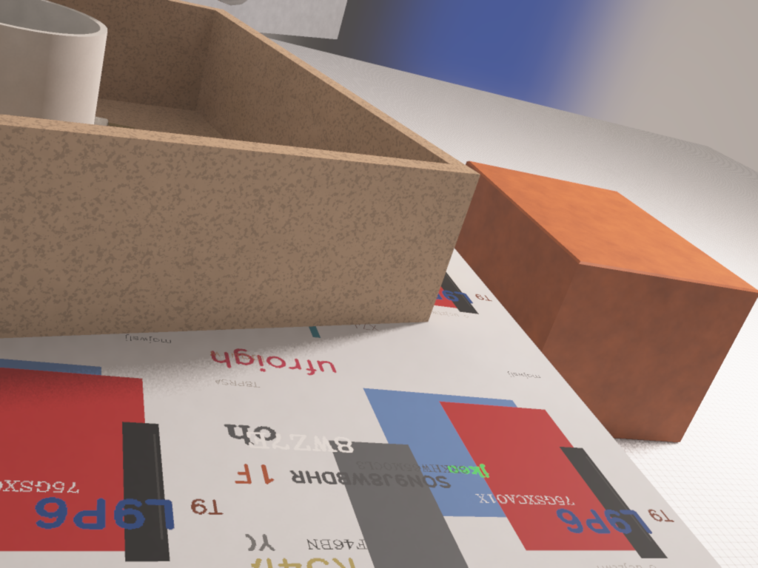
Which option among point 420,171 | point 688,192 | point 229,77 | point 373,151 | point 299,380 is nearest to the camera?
point 299,380

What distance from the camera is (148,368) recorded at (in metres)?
0.280

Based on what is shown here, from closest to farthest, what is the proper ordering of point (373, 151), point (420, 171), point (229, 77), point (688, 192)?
point (420, 171)
point (373, 151)
point (229, 77)
point (688, 192)

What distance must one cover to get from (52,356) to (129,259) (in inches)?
1.63

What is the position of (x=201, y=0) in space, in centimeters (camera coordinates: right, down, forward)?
(-99.1, -158.7, 449.4)

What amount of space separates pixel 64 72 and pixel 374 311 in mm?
165

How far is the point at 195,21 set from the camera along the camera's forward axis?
547 millimetres

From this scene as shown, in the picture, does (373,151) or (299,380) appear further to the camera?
(373,151)

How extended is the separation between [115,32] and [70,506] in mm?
393

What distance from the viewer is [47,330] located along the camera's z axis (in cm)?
27.9

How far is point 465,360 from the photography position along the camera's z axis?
355mm

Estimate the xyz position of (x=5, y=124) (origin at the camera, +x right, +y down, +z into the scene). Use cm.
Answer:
(-11.1, -4.8, 23.9)

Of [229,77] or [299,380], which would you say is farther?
[229,77]

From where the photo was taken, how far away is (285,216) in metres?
0.308

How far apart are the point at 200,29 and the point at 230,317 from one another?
30.7 centimetres

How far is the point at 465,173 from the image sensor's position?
34.5 centimetres

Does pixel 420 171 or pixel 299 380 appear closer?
pixel 299 380

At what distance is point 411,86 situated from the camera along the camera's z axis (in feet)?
15.769

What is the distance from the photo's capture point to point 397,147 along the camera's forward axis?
382mm

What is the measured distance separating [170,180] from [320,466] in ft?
0.358

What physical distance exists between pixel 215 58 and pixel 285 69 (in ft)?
0.338

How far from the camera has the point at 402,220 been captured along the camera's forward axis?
1.114 ft

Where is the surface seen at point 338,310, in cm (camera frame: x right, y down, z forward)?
(-1.7, 1.1, 34.6)
